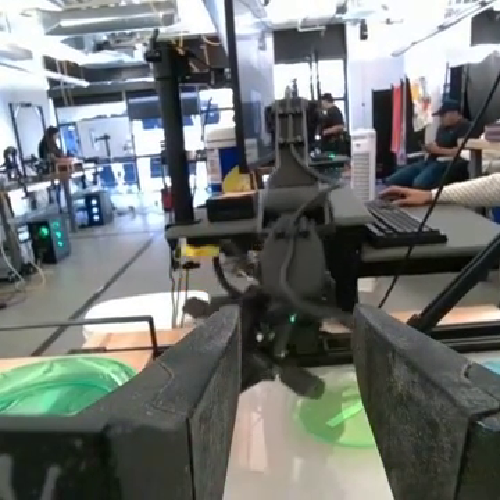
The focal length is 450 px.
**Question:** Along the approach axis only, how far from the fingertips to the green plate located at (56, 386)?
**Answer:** 207 millimeters more.

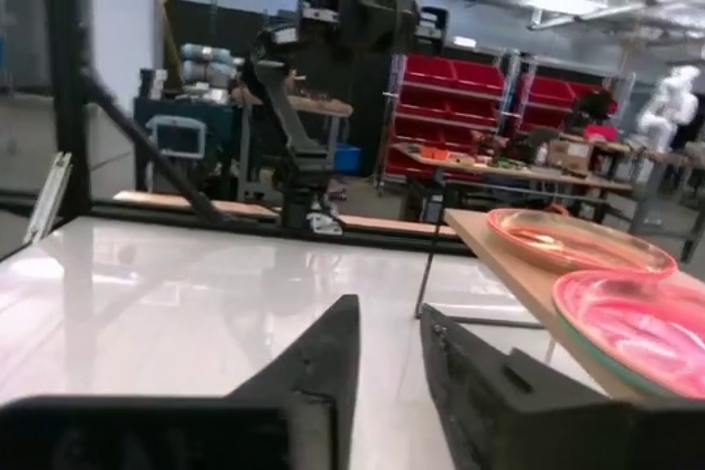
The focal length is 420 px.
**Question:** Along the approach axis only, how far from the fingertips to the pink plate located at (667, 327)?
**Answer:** 129 millimeters more.

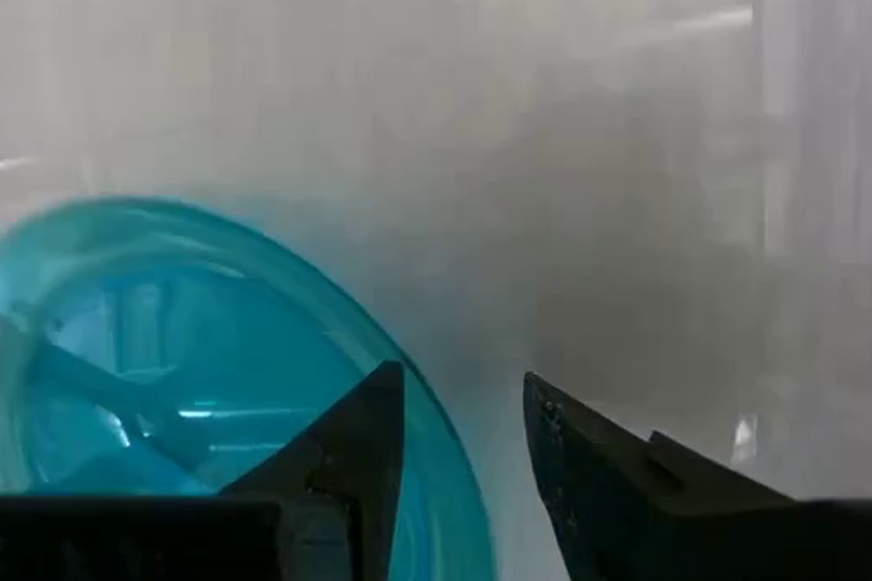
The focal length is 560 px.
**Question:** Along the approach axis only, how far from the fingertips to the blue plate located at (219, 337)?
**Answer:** 26 millimeters more.

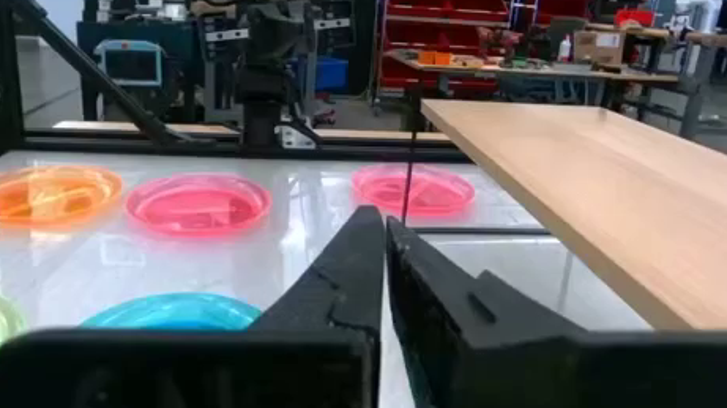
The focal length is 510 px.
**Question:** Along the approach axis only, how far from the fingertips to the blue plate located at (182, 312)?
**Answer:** 195 millimeters more.

